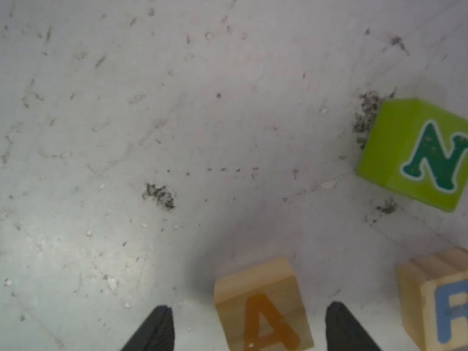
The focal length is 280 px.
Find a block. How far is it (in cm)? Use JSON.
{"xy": [256, 297], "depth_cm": 10.0}
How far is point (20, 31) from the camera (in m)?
0.094
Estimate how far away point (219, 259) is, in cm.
11.2
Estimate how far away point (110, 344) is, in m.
0.112
